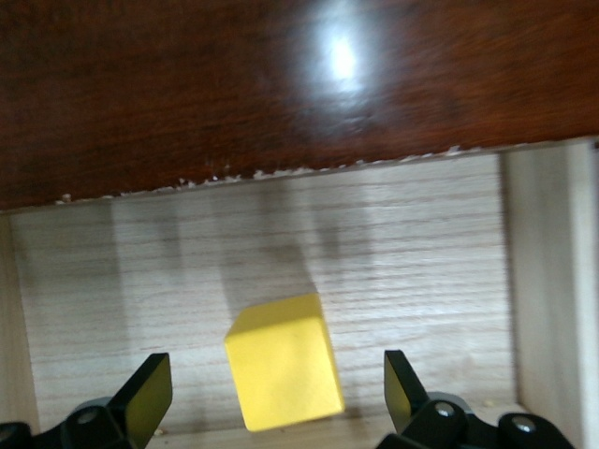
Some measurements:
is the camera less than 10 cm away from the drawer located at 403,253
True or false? false
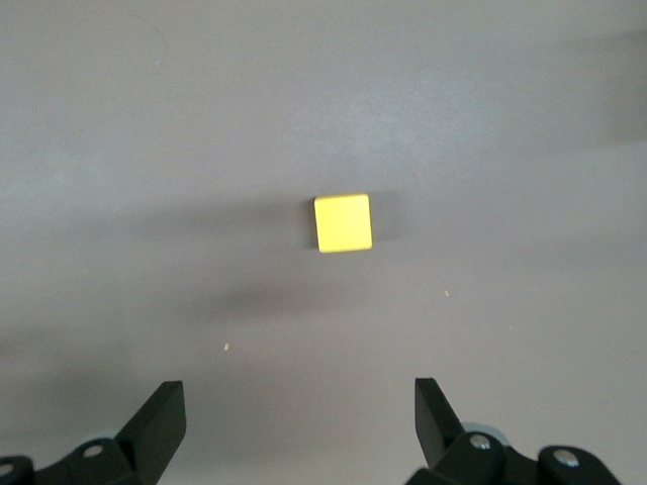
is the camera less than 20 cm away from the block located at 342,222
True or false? false
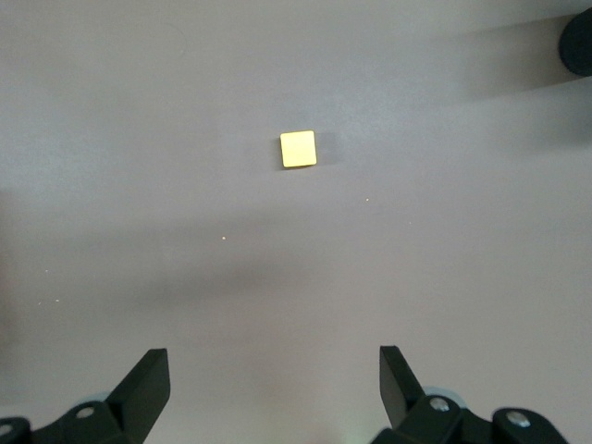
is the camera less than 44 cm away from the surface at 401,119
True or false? false
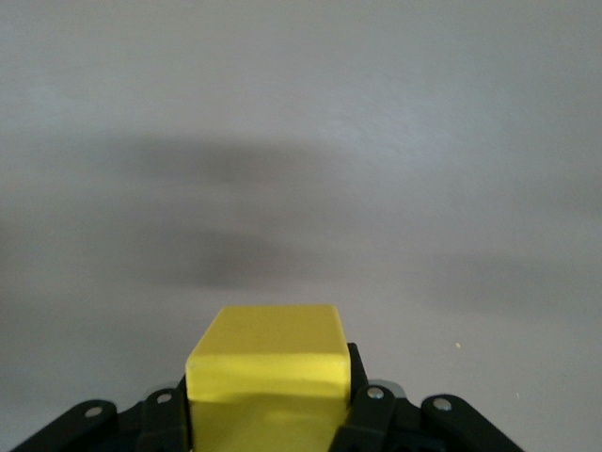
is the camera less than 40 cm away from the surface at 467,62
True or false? true
